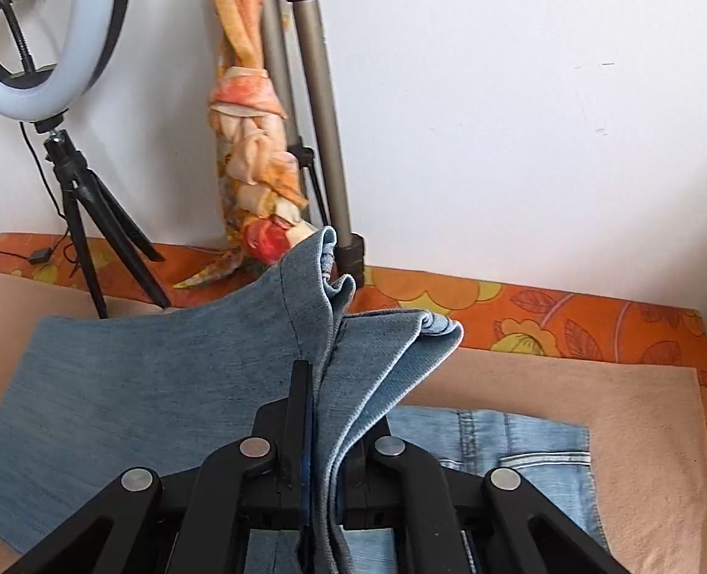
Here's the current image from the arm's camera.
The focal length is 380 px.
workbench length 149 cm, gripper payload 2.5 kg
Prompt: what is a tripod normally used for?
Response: It holds a camera, light or similar device steady.

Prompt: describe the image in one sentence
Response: A black two-fingered gripper is pinching a folded piece of blue denim over a tan surface, with a white wall, metal poles and a small black stand in the background.

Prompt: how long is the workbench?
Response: The workbench is 149 cm long.

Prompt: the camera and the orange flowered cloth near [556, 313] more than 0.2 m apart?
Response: Yes.

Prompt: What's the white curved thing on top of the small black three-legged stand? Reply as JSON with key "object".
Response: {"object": "ring light"}

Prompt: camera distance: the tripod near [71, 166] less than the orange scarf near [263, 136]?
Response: No.

